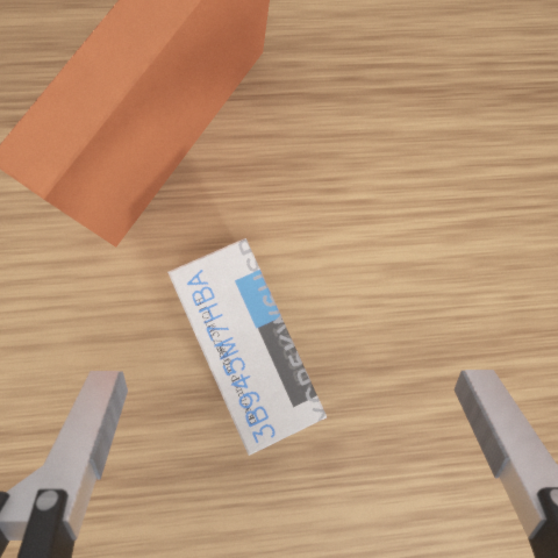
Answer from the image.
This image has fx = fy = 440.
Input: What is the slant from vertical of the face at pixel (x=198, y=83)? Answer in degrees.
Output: 0
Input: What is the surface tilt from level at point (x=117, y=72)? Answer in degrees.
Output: 0
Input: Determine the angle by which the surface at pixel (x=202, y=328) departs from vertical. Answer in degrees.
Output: 89
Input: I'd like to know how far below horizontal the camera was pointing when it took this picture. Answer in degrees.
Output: 81
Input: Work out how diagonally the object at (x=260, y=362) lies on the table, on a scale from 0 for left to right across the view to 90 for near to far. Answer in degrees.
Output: 65
